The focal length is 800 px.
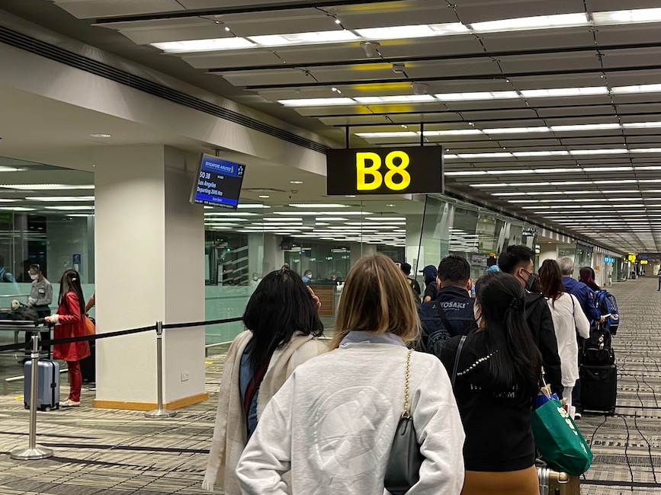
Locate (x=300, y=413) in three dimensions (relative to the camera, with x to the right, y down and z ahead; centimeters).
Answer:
(-7, 40, 196)

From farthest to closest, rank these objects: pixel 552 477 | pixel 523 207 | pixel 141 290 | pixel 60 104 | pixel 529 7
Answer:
pixel 523 207 > pixel 141 290 > pixel 60 104 > pixel 529 7 > pixel 552 477

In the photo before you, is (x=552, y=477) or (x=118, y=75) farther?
(x=118, y=75)

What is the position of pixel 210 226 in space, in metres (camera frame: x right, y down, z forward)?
(-1.99, -0.34, 13.91)

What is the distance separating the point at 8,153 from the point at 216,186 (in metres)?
2.80

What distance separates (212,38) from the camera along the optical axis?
25.6ft

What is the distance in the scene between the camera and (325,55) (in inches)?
328

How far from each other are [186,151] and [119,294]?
2.12m

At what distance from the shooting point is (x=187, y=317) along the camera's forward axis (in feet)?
37.3

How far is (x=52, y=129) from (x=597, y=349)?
681 cm

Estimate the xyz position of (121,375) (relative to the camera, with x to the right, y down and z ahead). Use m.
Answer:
(-2.70, 1.69, 10.78)

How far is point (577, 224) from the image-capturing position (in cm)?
3659

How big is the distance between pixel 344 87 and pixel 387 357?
8160 millimetres

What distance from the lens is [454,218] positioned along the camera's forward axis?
2251 cm

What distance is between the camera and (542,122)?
461 inches

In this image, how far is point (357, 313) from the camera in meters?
2.08

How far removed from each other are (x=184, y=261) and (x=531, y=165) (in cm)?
818

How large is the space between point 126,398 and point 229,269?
185 inches

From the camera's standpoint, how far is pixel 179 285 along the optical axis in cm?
1116

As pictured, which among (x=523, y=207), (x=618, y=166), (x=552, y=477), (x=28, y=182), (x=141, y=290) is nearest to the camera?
(x=552, y=477)

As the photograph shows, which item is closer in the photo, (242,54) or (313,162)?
(242,54)

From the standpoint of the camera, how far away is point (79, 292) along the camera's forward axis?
11113mm

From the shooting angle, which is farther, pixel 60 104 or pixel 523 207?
pixel 523 207
